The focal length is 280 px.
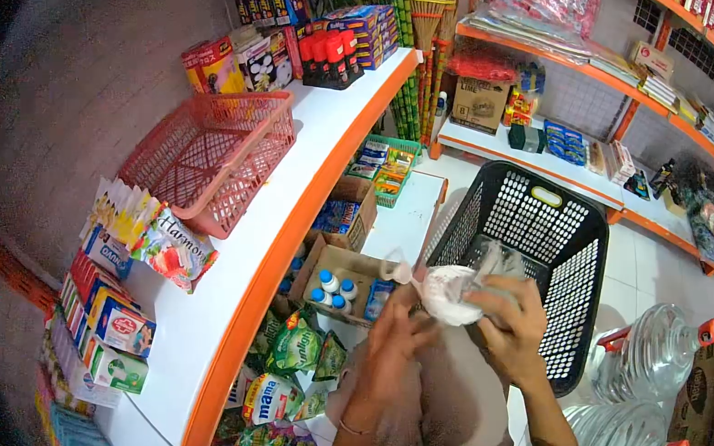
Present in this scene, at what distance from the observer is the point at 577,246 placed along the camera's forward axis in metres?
0.687

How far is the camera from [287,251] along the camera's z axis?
0.333 m

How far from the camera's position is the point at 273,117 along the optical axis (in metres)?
0.331

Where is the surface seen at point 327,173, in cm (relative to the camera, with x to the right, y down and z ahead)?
(-4.0, -6.7, 37.7)

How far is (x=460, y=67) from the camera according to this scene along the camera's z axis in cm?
88.6

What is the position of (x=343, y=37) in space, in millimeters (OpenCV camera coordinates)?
(-38, -353, 453)

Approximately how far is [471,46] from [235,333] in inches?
51.87

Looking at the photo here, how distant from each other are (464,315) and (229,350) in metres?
0.257

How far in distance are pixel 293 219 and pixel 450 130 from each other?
953mm

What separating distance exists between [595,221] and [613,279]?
494mm

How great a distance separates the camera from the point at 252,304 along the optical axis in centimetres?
29.0

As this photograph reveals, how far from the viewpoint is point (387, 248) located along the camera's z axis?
829 mm

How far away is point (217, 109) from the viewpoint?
0.442 metres

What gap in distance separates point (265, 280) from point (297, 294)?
1.126ft

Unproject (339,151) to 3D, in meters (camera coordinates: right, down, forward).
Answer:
(-0.027, -0.102, 0.393)

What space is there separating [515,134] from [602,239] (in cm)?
61.3

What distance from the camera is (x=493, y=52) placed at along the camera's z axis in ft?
3.060

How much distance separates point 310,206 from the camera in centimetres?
35.8
